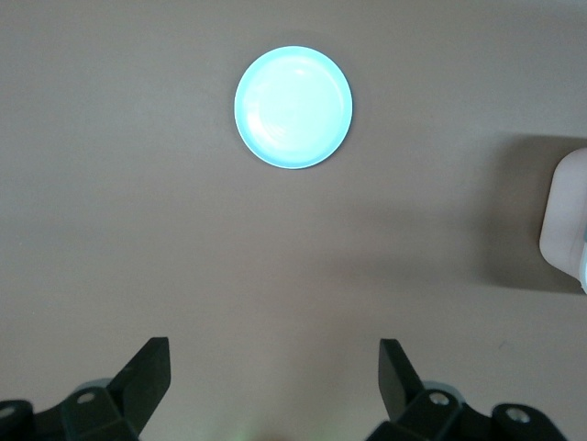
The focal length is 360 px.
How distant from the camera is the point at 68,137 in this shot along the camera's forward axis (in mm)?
594

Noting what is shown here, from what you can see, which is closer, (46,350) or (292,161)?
(292,161)

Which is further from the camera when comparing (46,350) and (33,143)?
(46,350)

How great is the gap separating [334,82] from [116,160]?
1.259 ft

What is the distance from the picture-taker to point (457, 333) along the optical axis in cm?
62.8

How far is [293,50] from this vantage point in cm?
54.3

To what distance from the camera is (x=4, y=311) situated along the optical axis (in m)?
0.654

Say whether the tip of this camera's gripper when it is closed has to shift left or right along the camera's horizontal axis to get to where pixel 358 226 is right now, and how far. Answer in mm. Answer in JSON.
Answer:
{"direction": "right", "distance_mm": 115}

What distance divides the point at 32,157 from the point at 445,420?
725 millimetres

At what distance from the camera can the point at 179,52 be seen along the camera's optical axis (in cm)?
56.4

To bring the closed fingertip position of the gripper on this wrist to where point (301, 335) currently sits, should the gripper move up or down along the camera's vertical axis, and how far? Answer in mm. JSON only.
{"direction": "down", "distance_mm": 138}

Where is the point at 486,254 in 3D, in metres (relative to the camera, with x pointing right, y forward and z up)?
(0.323, 0.601, -0.050)

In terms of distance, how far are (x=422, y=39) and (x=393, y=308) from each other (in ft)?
1.445

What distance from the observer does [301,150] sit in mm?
577

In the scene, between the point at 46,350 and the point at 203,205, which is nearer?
the point at 203,205

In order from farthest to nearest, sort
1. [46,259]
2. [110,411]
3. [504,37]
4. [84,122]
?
[46,259] → [84,122] → [504,37] → [110,411]

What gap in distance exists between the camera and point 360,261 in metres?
0.612

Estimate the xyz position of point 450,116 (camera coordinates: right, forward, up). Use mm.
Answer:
(247, 565, 173)

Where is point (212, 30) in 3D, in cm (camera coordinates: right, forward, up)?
(-13.3, 55.6, 30.5)

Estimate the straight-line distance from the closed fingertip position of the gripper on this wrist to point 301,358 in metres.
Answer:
0.517

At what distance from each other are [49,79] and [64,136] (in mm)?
92

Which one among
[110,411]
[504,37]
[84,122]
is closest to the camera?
[110,411]

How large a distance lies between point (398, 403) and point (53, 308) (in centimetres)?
72.1

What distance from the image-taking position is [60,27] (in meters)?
0.564

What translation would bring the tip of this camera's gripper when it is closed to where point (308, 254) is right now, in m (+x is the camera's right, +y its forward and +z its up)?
(0.031, 0.449, 0.011)

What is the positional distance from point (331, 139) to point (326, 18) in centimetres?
18.4

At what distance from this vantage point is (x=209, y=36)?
1.831 feet
